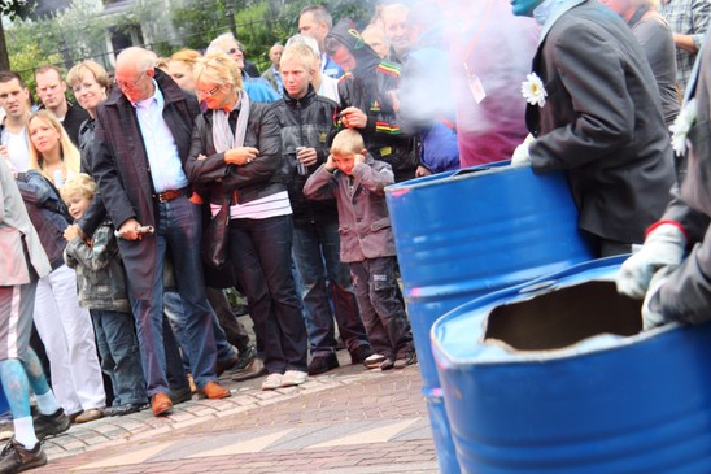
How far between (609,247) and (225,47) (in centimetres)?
606

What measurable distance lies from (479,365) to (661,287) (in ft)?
1.19

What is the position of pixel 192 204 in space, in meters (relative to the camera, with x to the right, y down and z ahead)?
(-1.01, -0.20, 9.32)

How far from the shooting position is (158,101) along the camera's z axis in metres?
9.29

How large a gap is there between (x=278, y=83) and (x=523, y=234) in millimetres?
6618

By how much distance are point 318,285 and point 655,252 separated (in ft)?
22.0

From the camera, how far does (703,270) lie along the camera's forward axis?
269 cm

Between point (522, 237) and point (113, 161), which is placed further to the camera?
point (113, 161)

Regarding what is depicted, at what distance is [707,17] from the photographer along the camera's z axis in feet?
25.9

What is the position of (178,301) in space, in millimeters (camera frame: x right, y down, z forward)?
(-1121, 411, 9506)

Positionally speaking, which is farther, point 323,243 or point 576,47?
point 323,243

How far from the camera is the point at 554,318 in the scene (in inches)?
129

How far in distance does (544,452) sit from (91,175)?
23.3 ft

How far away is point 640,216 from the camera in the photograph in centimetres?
437

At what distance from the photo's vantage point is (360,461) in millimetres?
6762

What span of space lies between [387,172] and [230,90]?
110cm

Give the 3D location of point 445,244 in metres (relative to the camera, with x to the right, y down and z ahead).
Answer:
(0.25, 0.02, 4.21)

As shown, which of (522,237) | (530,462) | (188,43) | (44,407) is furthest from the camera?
(188,43)

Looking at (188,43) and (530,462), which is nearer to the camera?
(530,462)

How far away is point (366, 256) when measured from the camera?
8.97 metres

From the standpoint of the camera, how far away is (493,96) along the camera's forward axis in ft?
17.6

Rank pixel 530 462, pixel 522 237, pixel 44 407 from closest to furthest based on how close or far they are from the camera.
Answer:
1. pixel 530 462
2. pixel 522 237
3. pixel 44 407

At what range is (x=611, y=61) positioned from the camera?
439cm
